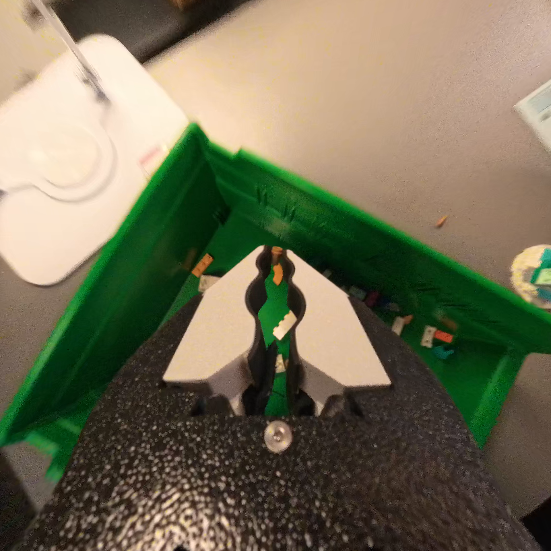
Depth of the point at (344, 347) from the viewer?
7.4 centimetres.

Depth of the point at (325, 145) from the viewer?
24.3 centimetres.

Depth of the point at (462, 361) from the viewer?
21.2 centimetres.

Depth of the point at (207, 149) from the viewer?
15.0 centimetres.

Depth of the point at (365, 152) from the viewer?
24.3 centimetres.

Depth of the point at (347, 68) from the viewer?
24.7 centimetres.

